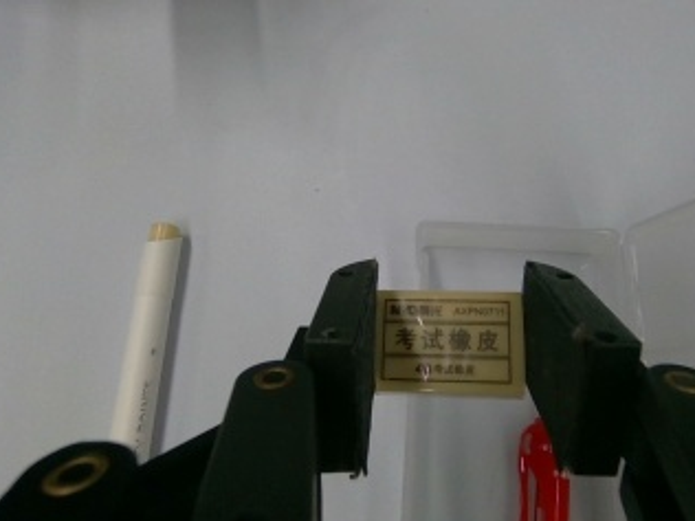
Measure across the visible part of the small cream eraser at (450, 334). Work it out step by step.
Real size ≈ 1.7 cm
Endpoints: (449, 391), (452, 292)
Size in the image = sqrt((452 - 449)^2 + (391 - 292)^2) = 99 px
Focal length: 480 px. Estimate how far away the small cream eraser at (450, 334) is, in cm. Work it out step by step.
Distance from the camera = focal length * real size / size in the image = 480 * 1.7 / 99 = 8.2 cm
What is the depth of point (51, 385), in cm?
17.2
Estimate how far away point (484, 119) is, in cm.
20.6
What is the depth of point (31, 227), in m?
0.19
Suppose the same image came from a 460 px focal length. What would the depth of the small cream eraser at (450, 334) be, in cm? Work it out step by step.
Distance from the camera = focal length * real size / size in the image = 460 * 1.7 / 99 = 7.9 cm
